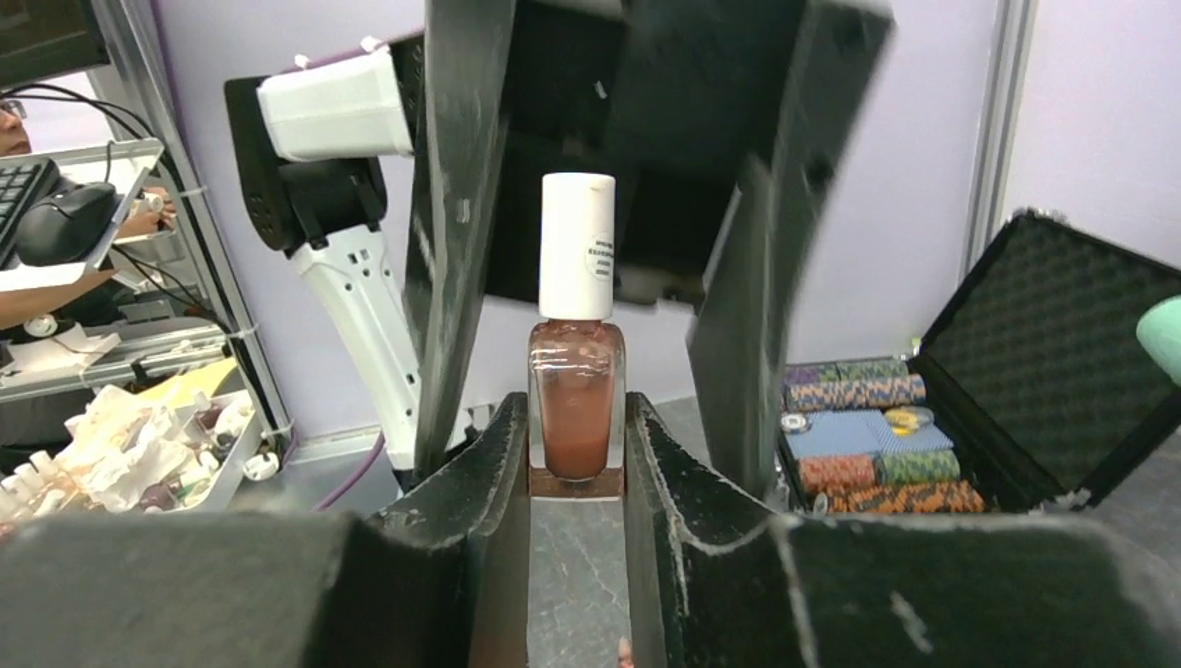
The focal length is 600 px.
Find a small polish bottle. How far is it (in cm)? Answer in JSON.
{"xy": [575, 341], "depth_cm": 12.3}
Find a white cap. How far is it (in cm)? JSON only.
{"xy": [575, 284], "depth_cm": 12.7}
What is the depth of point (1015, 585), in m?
0.032
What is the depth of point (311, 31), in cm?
64.1
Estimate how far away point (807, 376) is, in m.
0.740
